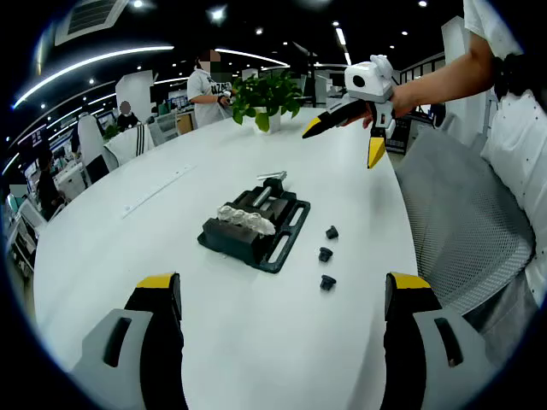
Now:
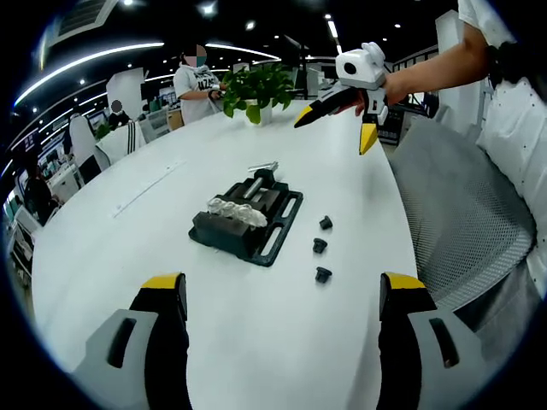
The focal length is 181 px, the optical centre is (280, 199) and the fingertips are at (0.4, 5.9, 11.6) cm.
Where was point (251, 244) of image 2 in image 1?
[259, 251]
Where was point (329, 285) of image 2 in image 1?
[333, 293]
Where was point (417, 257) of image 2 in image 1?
[419, 267]
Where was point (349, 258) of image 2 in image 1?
[353, 267]
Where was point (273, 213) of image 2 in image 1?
[281, 222]
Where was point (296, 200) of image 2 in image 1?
[303, 209]
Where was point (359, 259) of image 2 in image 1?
[363, 268]
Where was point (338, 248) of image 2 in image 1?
[343, 257]
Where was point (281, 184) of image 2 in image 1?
[289, 194]
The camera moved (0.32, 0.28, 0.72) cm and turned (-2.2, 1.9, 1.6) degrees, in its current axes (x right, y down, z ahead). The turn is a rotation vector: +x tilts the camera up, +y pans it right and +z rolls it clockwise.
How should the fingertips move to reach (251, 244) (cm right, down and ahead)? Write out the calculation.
In image 1: (259, 251)
Lens distortion: small
Corrected for the turn = (259, 251) rotated by (2.2, -1.9, -1.6) degrees = (254, 244)
Disparity in x = 254 - 251 = 3 px, too small to triangulate
Depth by eye ≈ 21.3 cm
Right of the camera ≈ -3.5 cm
Down from the camera ≈ 5.5 cm
Offset = (right, down, depth) - fingertips = (-3.5, 5.5, 21.3) - (0.4, 5.9, 11.6) = (-3.9, -0.4, 9.7) cm
Between the fingers? no
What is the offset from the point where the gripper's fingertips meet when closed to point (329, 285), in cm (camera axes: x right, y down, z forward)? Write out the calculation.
In image 1: (333, 293)
Lens distortion: too large to triangulate
Depth by eye ≈ 18.3 cm
Right of the camera ≈ 5.5 cm
Down from the camera ≈ 9.8 cm
Offset = (right, down, depth) - fingertips = (5.5, 9.8, 18.3) - (0.4, 5.9, 11.6) = (5.1, 3.9, 6.7) cm
Between the fingers? no
